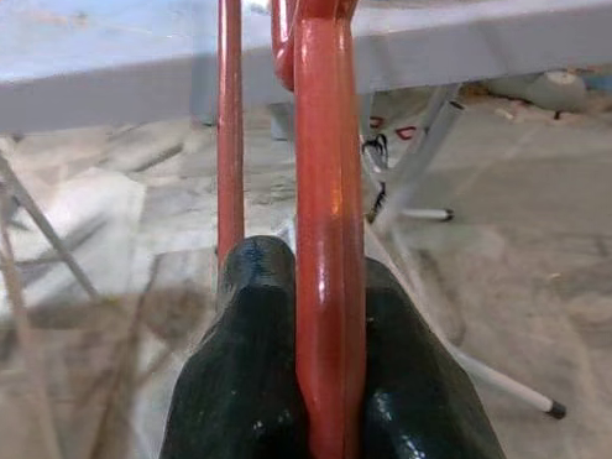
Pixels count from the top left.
<question>From point 611,410, how far is point 516,293? (in m)</question>
<answer>Around 0.286 metres.</answer>
<question>From the camera's point of view, is point 466,10 or point 611,410 farther away?</question>
<answer>Point 611,410 lies farther out.</answer>
<question>How much distance lies between point 339,103 and point 62,381, point to point? (in m)</question>
<answer>approx 1.114 metres</answer>
<question>Taking 0.7 metres as the threshold, is point 516,293 beyond it from the camera?</question>
<answer>yes</answer>
